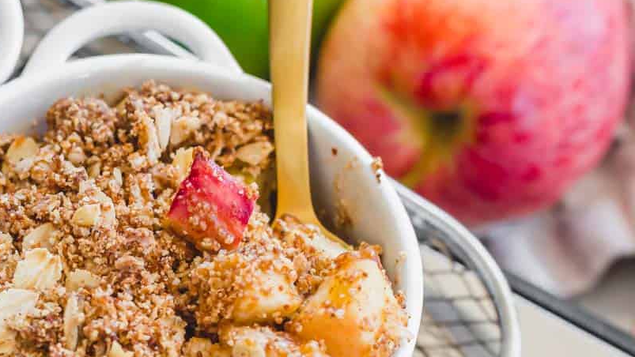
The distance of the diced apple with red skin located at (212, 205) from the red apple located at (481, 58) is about 6 inches.
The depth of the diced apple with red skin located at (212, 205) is 15 inches.
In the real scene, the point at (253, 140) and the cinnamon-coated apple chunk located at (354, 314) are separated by 2 inches, point to point.
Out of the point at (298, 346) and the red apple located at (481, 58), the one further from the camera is the red apple located at (481, 58).
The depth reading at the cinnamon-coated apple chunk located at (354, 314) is 15 inches.
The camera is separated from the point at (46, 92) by 16 inches.
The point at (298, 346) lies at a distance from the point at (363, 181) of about 2 inches.
